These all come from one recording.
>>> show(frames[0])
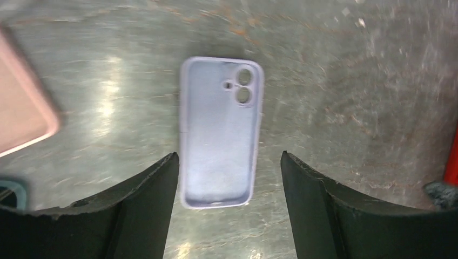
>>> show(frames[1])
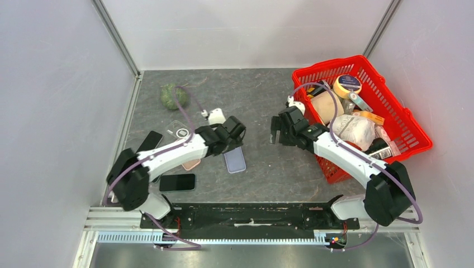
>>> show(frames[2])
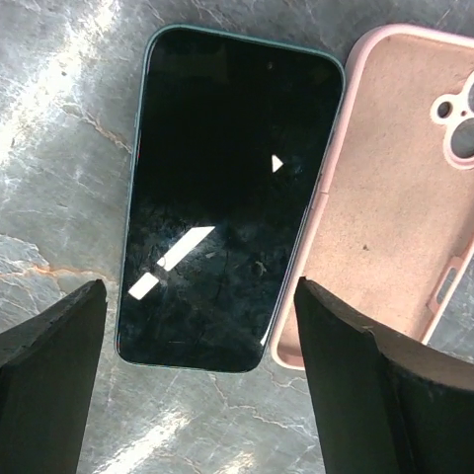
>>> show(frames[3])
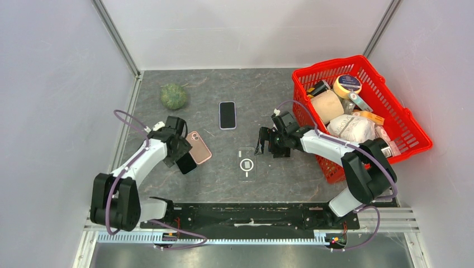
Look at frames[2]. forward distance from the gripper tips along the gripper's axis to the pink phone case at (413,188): 0.050 m
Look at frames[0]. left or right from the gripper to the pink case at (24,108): left
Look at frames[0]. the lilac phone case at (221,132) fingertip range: 0.092 m
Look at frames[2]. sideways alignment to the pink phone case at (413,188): right 0.090 m
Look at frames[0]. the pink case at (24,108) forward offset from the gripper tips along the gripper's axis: 0.055 m
